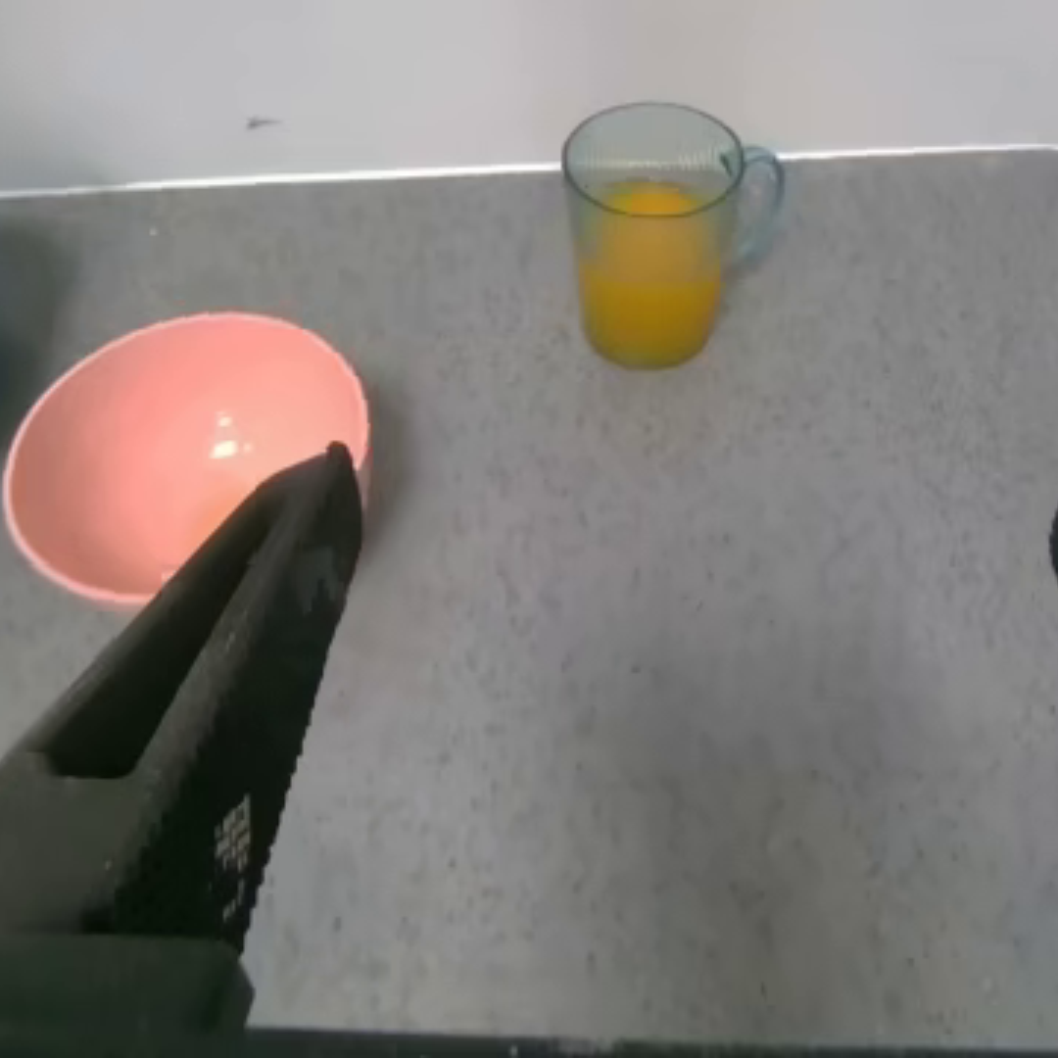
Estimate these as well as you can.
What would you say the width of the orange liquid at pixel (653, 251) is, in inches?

2.7 in

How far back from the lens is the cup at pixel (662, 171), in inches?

18.5 in

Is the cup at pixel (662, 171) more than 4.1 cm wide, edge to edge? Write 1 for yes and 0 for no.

1

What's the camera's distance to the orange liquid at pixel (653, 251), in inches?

17.2 in

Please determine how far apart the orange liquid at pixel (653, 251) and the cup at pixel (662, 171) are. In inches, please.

2.3 in

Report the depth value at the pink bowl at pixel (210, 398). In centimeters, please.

45.1 cm

